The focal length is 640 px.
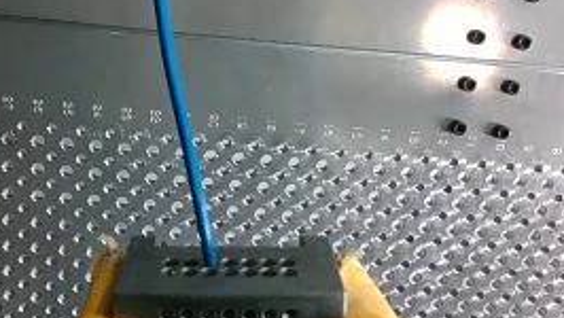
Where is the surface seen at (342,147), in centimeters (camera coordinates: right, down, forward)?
(4.2, -0.8, 45.2)

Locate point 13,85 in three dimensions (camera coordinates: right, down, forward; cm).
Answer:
(-18.0, -4.9, 41.8)

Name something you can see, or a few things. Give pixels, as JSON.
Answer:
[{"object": "cable", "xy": [177, 81]}, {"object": "grey connector", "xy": [230, 289]}]

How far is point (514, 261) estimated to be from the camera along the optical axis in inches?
19.21

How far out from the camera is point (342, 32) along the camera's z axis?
0.43 meters

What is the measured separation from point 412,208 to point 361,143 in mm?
63

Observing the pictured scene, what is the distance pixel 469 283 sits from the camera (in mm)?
491

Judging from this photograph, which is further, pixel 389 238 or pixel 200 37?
pixel 389 238

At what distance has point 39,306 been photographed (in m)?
0.46

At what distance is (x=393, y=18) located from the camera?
0.43 metres

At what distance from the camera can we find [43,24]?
0.41 m

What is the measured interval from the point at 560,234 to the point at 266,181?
0.22 metres

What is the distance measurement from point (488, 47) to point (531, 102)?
0.05 m

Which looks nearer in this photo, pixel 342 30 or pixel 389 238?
pixel 342 30

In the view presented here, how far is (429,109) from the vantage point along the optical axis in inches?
17.73

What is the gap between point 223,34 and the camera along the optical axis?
0.42 m

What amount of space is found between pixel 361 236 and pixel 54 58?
249 mm

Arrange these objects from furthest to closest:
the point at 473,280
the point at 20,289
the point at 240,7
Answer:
the point at 473,280 → the point at 20,289 → the point at 240,7
